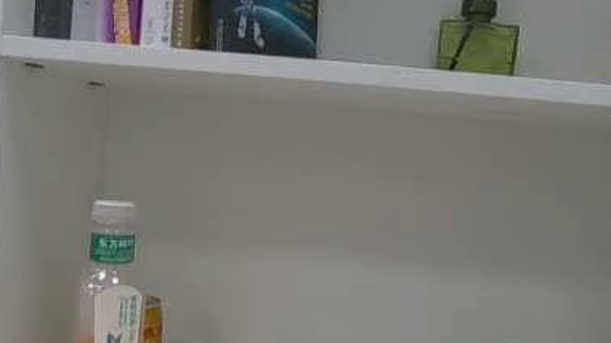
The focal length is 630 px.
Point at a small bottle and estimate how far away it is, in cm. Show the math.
Position in the image: (489, 50)
Edges: (440, 31), (519, 38)
Apparent span = sqrt((519 - 440)^2 + (38 - 31)^2) = 79 px
True span ≈ 8.7 cm
Depth = focal length * true span / apparent span = 630 * 8.7 / 79 = 69.4 cm
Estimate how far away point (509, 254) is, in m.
0.765
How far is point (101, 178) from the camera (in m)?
0.782
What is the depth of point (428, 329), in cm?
77.9
